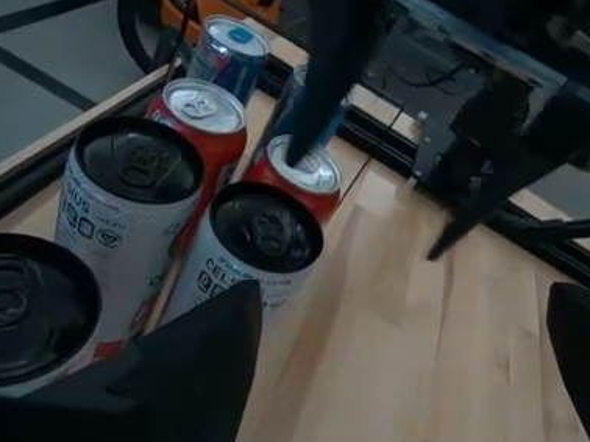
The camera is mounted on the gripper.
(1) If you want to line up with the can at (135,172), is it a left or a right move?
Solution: To line up with the can at (135,172), the gripper must shift left.
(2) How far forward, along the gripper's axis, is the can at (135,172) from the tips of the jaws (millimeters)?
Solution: The approach-axis offset between the TCP and the can at (135,172) is 114 millimeters.
